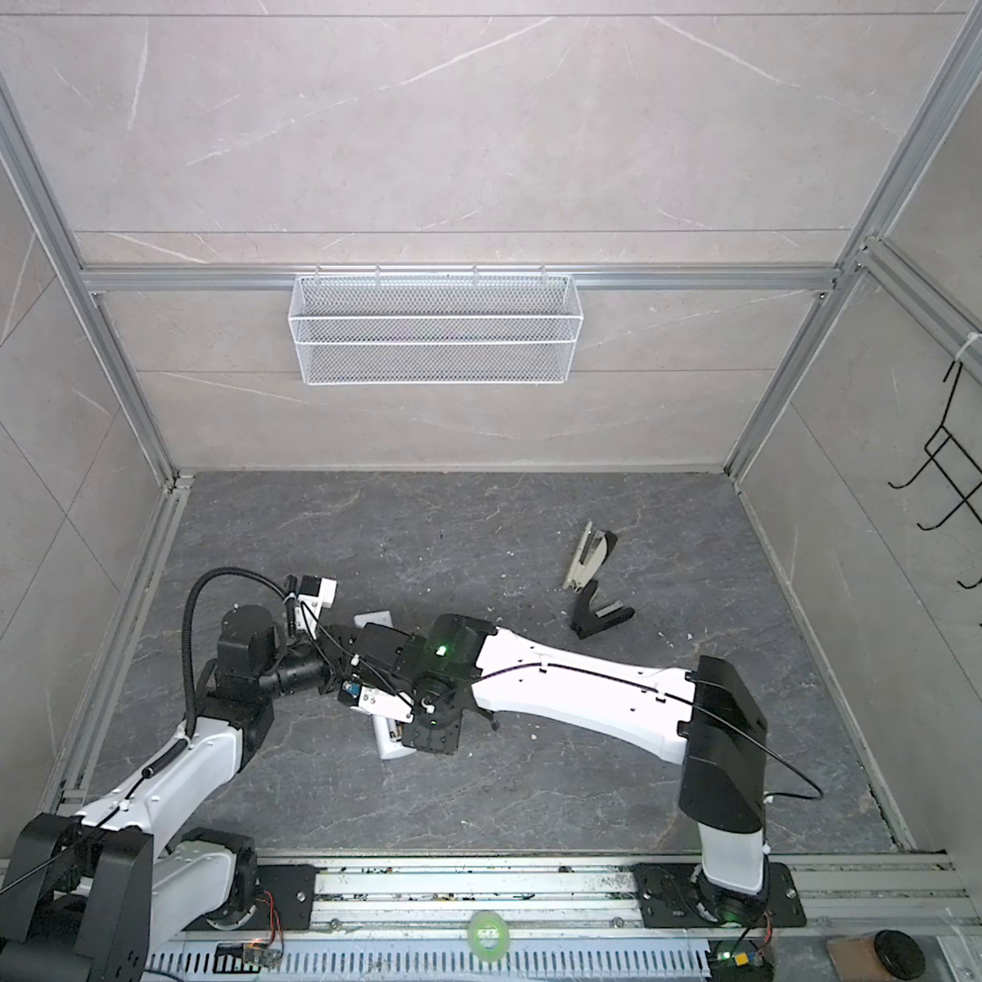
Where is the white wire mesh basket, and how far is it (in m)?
(331, 347), 1.003 m
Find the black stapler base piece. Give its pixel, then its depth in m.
(586, 622), 0.987 m
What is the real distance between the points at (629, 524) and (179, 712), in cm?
85.2
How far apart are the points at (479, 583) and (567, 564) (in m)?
0.166
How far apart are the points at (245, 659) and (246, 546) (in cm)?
49.7
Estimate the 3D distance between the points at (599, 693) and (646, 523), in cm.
73.8
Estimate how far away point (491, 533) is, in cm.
112.8
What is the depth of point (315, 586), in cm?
78.2
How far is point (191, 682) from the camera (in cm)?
63.5
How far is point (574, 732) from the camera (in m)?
0.888
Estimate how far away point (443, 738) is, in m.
0.688
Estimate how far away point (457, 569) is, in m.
1.069
